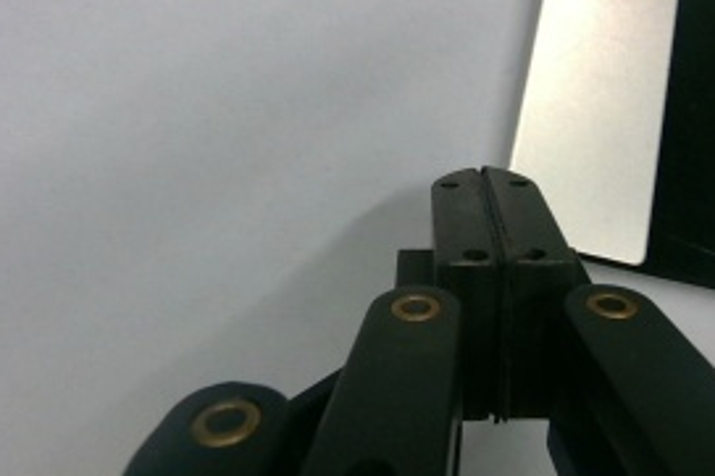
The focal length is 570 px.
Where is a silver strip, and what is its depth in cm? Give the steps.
Location: (598, 85)
Endpoints: (526, 79), (664, 96)
Apparent size = √((664 − 526)² + (96 − 79)²) = 139 px
Actual size ≈ 3.1 cm
Depth = focal length × actual size ÷ apparent size = 570 × 3.1 ÷ 139 = 12.7 cm
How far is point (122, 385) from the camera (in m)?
0.098
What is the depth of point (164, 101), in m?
0.112
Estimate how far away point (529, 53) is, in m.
0.123
